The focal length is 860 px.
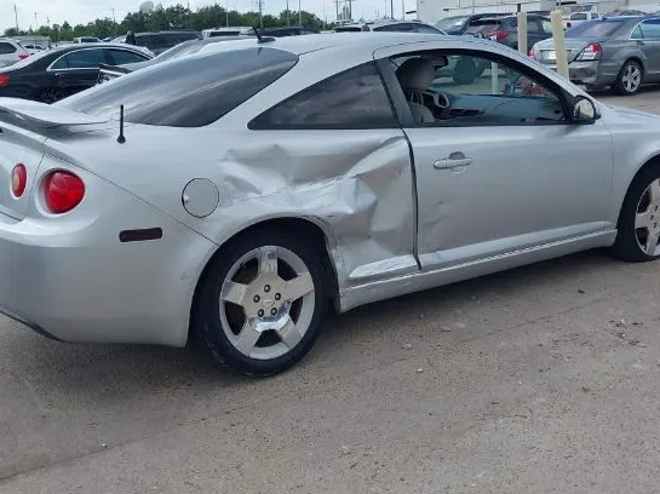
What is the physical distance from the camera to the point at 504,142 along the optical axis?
4747 millimetres

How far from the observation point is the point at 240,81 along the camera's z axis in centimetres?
410

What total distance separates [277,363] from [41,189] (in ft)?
4.36

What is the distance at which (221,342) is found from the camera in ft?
12.5

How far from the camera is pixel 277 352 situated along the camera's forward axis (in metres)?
4.04

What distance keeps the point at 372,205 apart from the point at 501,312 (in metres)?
1.13

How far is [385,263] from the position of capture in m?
4.32

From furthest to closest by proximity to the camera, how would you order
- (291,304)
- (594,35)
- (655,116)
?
(594,35), (655,116), (291,304)

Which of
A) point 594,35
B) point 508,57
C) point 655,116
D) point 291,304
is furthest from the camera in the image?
point 594,35

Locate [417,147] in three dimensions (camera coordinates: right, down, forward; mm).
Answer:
(441, -507, 4361)

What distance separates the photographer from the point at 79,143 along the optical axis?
3.58 m

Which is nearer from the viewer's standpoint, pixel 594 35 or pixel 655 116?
pixel 655 116

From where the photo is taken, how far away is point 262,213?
3.78 m

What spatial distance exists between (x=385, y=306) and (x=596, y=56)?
483 inches

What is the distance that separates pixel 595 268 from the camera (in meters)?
5.58

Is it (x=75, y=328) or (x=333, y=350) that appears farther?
(x=333, y=350)

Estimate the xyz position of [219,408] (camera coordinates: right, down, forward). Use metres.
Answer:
(-0.48, 0.70, 3.76)

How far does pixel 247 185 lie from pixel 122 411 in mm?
1124

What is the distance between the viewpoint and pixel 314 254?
4.09 metres

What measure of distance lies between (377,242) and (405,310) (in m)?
0.75

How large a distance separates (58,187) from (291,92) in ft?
3.96

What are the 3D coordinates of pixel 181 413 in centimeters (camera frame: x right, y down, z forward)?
(-64, 72, 373)

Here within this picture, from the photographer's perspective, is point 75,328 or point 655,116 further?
point 655,116
